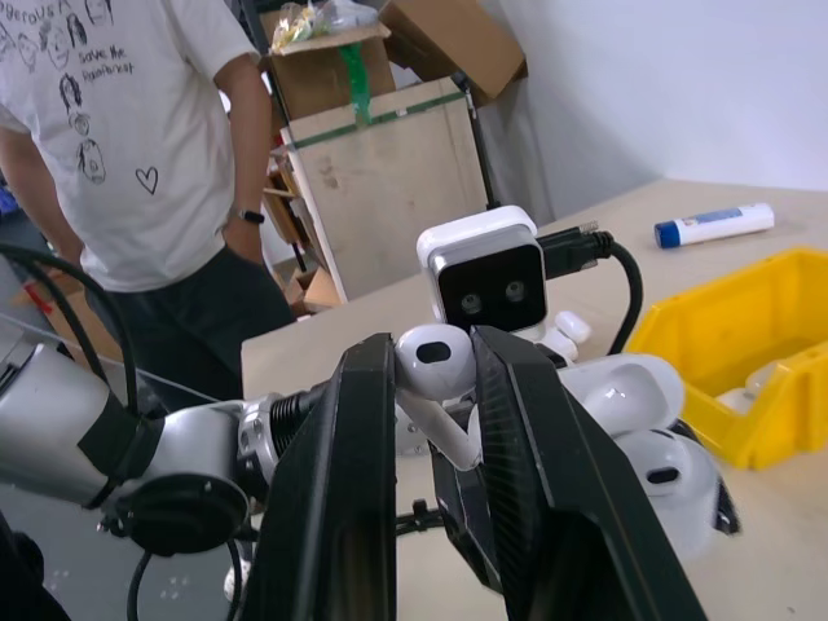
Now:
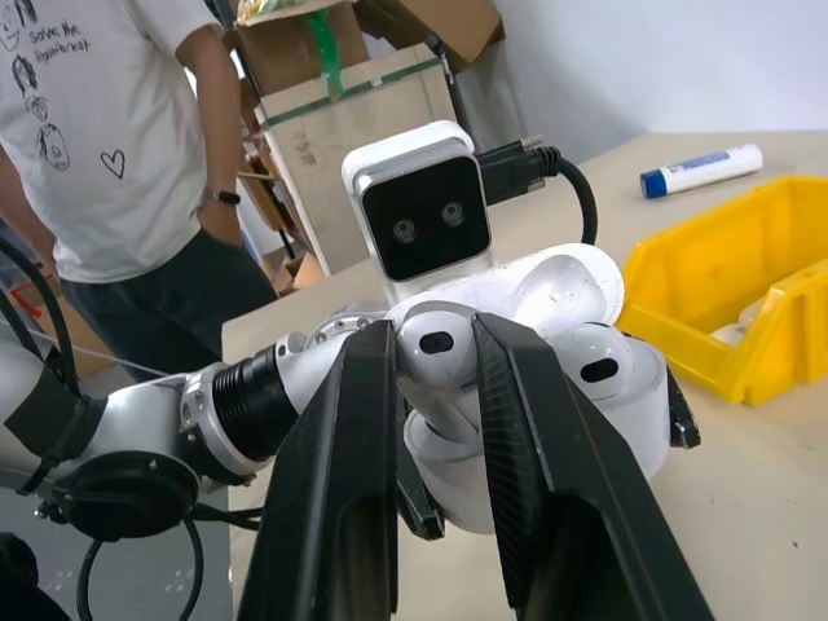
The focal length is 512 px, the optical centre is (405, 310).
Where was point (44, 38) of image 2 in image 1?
[92, 59]
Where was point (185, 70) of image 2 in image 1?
[220, 94]
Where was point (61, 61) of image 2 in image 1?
[106, 81]
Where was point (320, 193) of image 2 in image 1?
[340, 216]
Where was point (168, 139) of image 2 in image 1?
[200, 158]
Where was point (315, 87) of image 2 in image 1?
[342, 114]
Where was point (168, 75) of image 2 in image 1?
[204, 98]
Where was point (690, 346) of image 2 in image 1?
[699, 407]
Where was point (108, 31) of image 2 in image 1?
[151, 55]
